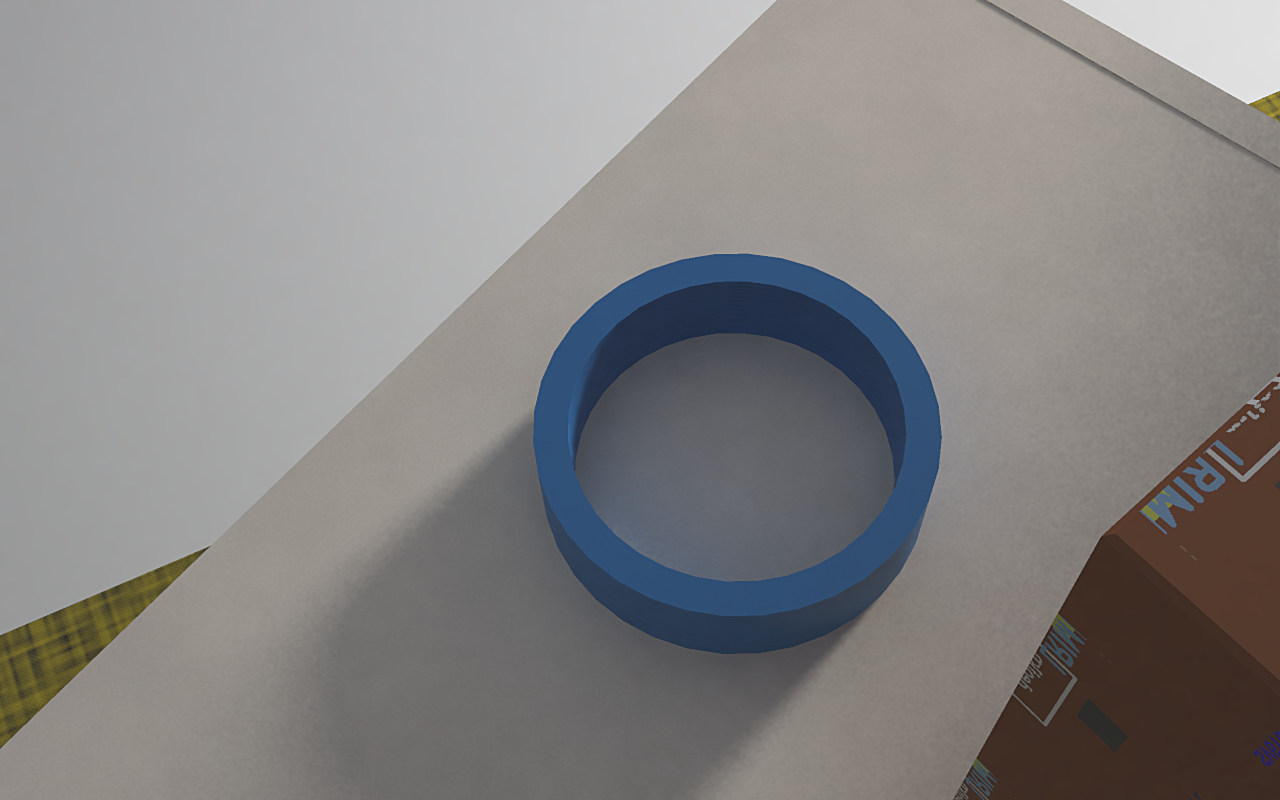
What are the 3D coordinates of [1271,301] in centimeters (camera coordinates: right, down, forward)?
(15.7, -2.5, 39.7)

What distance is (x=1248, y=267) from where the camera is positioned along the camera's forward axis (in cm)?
40.2

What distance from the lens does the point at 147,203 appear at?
5.594ft

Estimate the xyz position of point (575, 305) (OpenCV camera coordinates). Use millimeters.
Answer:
(-16, -24, 403)

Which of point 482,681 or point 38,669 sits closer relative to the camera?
point 482,681

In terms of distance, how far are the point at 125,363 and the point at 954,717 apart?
4.583 ft

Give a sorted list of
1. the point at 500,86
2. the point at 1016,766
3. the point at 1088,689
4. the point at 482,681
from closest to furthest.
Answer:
the point at 1088,689, the point at 1016,766, the point at 482,681, the point at 500,86

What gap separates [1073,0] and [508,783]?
64.33 inches

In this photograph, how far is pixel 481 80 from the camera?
69.73 inches

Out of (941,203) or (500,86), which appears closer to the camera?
(941,203)

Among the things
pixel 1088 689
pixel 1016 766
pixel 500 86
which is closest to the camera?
pixel 1088 689

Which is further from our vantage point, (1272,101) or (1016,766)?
(1272,101)

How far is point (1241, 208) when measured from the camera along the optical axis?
411mm

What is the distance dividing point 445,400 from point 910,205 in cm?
13.1

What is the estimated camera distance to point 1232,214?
1.345 feet

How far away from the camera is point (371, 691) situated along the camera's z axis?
1.169 ft

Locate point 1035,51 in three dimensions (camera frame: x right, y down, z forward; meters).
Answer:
(0.108, -0.096, 0.437)

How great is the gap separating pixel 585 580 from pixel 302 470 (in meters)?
0.076

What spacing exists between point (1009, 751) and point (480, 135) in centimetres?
158.3

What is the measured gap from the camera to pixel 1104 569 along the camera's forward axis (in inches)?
6.00

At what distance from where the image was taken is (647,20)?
5.923 ft

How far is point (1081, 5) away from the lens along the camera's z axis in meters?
1.797

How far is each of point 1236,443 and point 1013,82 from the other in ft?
0.977
